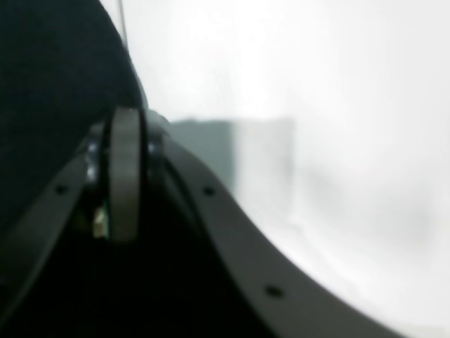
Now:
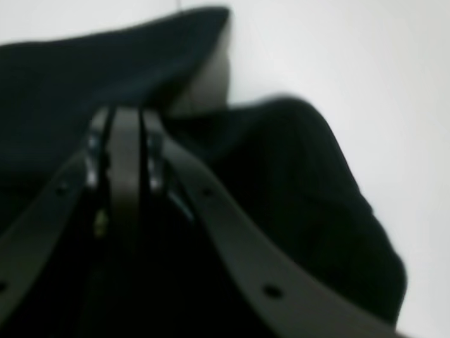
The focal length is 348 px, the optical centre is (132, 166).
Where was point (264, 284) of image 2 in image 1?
on the gripper
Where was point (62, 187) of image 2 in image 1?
on the gripper
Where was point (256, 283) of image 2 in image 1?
on the gripper
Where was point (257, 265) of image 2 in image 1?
on the gripper
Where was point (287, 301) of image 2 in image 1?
on the gripper
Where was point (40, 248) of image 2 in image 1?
on the gripper
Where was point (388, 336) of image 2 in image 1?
on the gripper
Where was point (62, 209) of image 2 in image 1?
on the gripper
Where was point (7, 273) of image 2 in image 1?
on the gripper
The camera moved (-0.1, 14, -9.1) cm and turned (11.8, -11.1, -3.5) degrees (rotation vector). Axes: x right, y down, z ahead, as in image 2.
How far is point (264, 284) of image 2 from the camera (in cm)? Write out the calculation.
In image 1: it moves with the camera, so can't triangulate
Depth ≈ 5.9 cm
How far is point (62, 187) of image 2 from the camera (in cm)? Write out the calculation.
In image 1: it moves with the camera, so can't triangulate
Depth ≈ 8.7 cm
